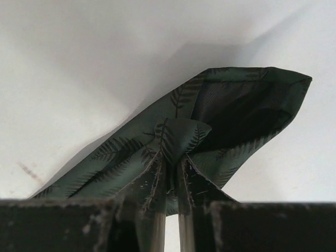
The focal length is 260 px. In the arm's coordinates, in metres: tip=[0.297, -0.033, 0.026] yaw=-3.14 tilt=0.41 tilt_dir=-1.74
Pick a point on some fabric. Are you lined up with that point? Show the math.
Fabric: pixel (227, 111)
Going straight down, the gripper lands at: (170, 157)
Gap right in the picture ≈ 0.033 m
Gap up in the picture ≈ 0.026 m
Picture right, in the arm's axes = (cos(yaw), sin(yaw)) = (cos(-3.14), sin(-3.14)) = (-1.000, -0.002)
Picture up, in the arm's axes = (-sin(yaw), cos(yaw)) = (0.002, -1.000)
Move = gap right · picture right + gap up · picture up = 0.033 · (-1.000, -0.002) + 0.026 · (0.002, -1.000) = (-0.033, -0.026) m
Goal = tip + move = (0.297, -0.033) + (-0.033, -0.026) = (0.264, -0.059) m
Distance to move = √((-0.033)² + (-0.026)²) = 0.042 m
Lined up (within 0.02 m)? 0.042 ≥ 0.02, so no
